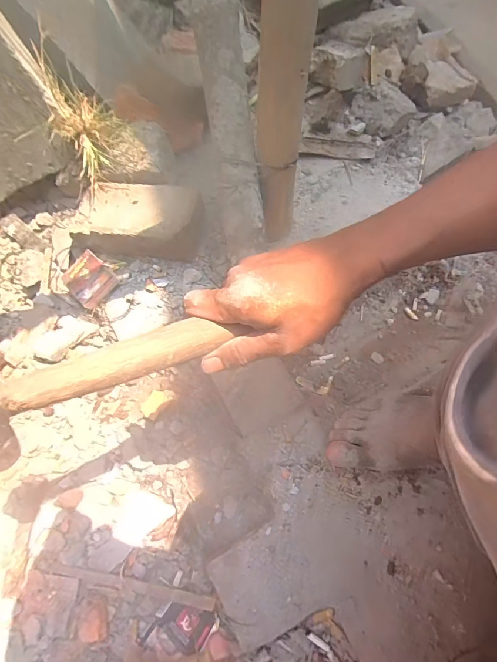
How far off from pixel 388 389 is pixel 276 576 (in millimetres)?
325

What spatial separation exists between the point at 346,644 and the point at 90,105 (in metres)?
0.871

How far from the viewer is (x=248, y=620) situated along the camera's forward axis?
0.435m

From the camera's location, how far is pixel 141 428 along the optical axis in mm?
562

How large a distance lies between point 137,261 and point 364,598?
1.882ft

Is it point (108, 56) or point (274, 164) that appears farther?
point (108, 56)

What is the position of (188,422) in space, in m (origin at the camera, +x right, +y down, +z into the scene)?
(-0.092, 0.142, 0.577)

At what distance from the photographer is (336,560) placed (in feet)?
1.503

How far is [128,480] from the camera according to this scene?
51.8 cm

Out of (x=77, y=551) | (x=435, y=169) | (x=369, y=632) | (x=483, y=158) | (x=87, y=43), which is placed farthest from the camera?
(x=435, y=169)

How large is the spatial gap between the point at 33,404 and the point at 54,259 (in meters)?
0.522

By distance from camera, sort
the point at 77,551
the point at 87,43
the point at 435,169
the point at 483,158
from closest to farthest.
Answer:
the point at 483,158, the point at 77,551, the point at 87,43, the point at 435,169

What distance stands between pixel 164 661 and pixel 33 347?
44.0 cm

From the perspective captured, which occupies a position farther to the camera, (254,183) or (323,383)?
(323,383)

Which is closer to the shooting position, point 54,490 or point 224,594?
point 224,594

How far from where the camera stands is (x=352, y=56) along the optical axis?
694 mm

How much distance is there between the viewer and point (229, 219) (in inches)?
20.20

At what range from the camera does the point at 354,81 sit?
71.5 centimetres

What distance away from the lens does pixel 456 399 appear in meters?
0.149

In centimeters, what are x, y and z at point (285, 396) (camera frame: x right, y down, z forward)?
(5.5, 9.6, 55.0)

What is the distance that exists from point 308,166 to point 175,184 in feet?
0.822

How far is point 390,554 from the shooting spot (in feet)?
1.508

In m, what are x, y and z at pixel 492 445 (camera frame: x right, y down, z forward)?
(0.085, 0.040, 0.131)
